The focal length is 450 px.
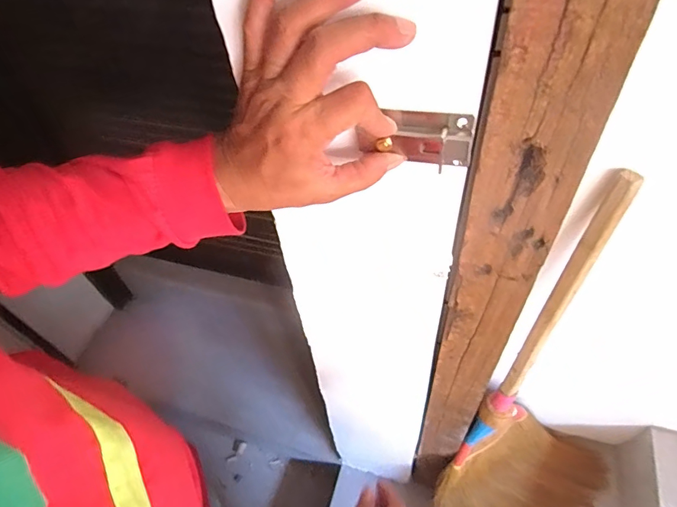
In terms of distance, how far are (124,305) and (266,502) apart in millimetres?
809

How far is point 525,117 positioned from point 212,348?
1317 millimetres

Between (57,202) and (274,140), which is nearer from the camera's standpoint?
(274,140)

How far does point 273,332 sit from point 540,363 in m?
0.728

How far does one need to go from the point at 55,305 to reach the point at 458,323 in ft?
4.858

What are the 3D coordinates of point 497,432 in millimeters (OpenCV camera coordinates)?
(321, 363, 901)

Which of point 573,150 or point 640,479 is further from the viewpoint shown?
point 640,479

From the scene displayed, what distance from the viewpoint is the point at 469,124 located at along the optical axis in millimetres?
285

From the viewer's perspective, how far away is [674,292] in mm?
920

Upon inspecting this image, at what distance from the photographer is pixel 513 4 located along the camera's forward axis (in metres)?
0.239

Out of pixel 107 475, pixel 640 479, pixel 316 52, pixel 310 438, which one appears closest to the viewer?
pixel 316 52

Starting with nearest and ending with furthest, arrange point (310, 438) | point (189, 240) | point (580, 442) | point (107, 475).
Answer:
point (107, 475), point (189, 240), point (580, 442), point (310, 438)

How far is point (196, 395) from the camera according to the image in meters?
1.430

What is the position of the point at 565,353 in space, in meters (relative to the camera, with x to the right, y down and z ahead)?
(0.528, 0.233, 1.036)

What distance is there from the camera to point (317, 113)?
0.254 meters

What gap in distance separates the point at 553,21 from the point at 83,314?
1.678m

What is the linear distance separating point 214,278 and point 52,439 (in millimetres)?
1148

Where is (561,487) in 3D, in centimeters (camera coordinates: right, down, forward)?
(49.7, 52.2, 99.1)

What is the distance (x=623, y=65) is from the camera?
0.246m

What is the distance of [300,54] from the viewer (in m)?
0.237

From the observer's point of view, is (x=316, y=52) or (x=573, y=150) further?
(x=573, y=150)

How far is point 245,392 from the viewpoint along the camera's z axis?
4.554ft

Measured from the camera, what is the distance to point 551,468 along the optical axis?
1021 millimetres
